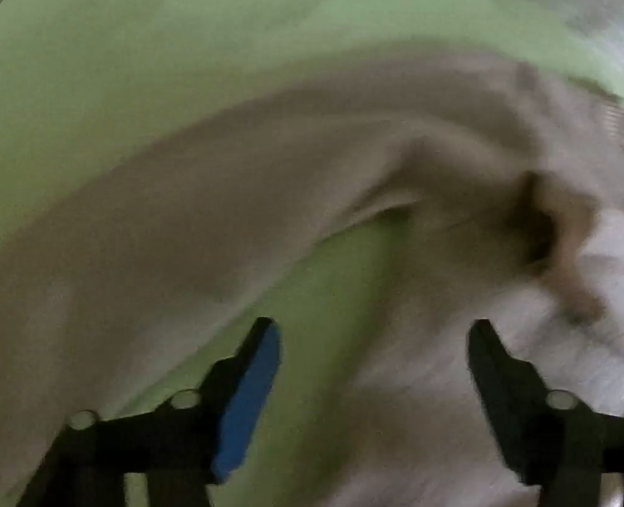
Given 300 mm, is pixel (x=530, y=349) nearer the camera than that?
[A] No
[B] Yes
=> B
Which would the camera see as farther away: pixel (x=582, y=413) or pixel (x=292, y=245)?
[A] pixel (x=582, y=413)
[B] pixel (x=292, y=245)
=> B
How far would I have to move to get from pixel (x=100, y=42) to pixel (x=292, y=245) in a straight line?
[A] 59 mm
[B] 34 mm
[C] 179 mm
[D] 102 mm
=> C
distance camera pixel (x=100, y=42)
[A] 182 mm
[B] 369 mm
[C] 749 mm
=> A
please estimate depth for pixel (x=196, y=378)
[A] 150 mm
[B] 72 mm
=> A
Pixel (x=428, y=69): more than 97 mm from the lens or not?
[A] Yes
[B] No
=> A
